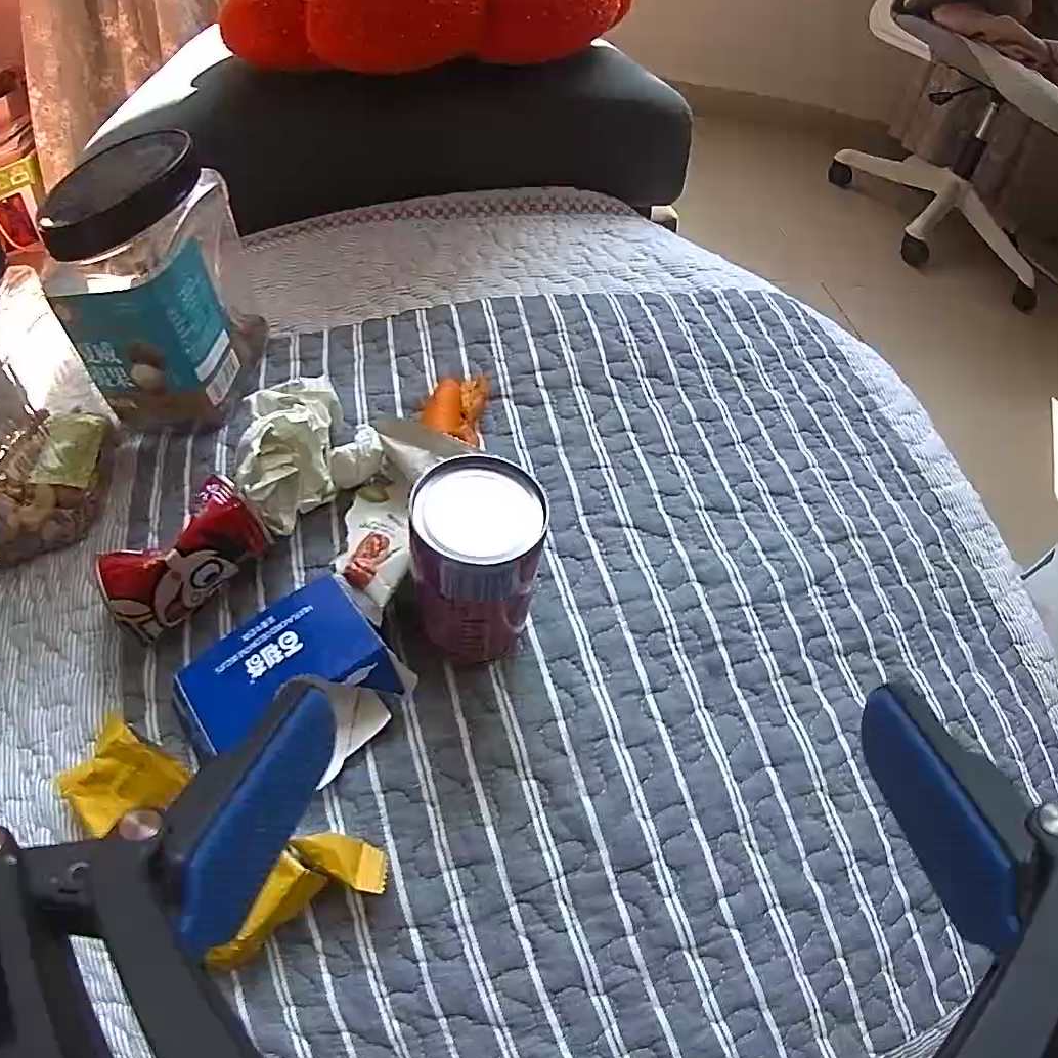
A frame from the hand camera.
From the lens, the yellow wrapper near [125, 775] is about 7.7 inches away.
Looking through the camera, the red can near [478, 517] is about 8.9 inches away.
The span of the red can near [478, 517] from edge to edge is 1.8 inches.
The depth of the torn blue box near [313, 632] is 9.8 inches.
